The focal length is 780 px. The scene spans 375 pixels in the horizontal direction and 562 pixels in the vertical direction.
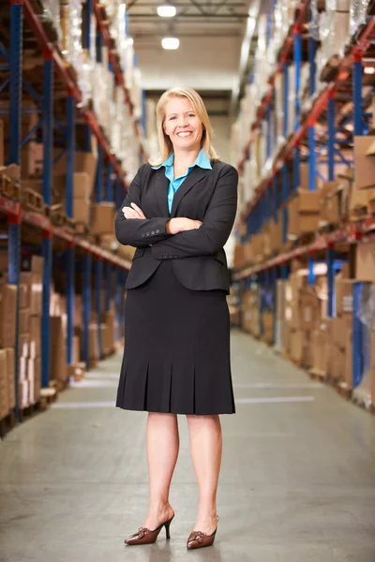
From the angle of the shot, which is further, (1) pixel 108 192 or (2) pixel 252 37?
(2) pixel 252 37

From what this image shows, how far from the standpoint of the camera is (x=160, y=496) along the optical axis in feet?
9.70

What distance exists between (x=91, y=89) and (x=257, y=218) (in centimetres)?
1034

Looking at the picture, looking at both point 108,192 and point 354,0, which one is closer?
point 354,0

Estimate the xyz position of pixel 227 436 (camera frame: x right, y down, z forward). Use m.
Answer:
(0.28, 1.10, 5.54)

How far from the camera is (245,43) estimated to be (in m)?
20.5

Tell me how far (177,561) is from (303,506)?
100 centimetres

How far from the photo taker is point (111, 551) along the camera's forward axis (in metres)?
2.88

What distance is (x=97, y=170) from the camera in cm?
1202

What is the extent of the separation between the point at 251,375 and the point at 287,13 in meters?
5.17

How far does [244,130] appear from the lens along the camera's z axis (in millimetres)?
18969

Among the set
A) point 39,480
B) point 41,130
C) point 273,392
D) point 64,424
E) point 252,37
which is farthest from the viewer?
point 252,37

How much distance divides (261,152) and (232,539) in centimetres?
1340

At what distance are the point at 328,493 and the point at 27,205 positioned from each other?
3.38 meters

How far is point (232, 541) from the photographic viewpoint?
9.89ft

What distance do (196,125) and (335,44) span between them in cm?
492

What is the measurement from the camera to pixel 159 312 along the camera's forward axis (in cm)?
291

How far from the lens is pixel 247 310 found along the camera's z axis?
21.1 m

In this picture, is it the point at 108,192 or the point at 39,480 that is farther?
the point at 108,192

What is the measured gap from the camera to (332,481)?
13.4 feet

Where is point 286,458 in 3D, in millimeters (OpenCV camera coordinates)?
(598, 1073, 4711)

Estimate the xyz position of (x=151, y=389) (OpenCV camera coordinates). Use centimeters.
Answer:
(-13, 40, 288)

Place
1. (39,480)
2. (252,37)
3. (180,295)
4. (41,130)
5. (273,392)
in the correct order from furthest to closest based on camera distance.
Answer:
(252,37) → (41,130) → (273,392) → (39,480) → (180,295)
